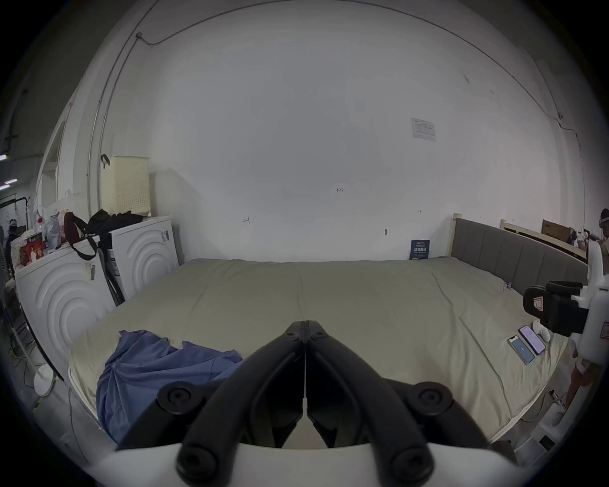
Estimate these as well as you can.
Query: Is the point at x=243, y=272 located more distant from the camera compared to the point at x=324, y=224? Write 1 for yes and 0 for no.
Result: 0
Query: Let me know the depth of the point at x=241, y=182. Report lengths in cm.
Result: 116.9cm
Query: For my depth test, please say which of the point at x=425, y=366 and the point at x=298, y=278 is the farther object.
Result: the point at x=298, y=278
